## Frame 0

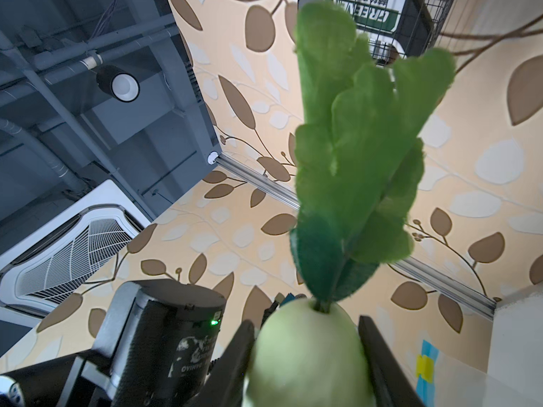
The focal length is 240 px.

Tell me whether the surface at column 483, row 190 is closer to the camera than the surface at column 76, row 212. yes
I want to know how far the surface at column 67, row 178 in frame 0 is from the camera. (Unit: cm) 183.1
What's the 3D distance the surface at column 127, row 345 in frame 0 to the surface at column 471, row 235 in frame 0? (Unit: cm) 58.4
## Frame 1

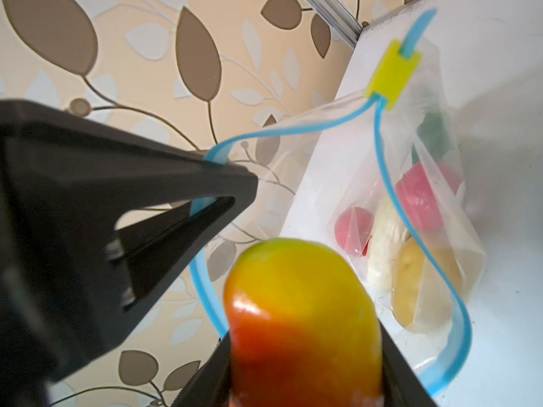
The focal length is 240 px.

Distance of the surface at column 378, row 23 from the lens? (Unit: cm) 47.5
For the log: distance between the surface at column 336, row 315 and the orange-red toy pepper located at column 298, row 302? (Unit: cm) 1.2
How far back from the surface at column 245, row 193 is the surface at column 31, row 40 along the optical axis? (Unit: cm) 29.5
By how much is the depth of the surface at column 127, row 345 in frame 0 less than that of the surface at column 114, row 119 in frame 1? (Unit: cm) 30.6
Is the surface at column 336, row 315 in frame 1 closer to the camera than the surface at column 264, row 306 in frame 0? yes
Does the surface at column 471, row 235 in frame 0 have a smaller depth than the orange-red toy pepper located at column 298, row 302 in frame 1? no
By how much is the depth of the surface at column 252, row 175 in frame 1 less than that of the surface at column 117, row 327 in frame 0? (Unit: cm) 5.5
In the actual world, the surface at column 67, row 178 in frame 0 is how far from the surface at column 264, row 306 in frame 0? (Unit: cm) 184.5
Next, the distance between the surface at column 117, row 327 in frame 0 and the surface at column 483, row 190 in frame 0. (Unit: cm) 52.4
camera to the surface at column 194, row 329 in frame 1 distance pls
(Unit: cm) 61.5
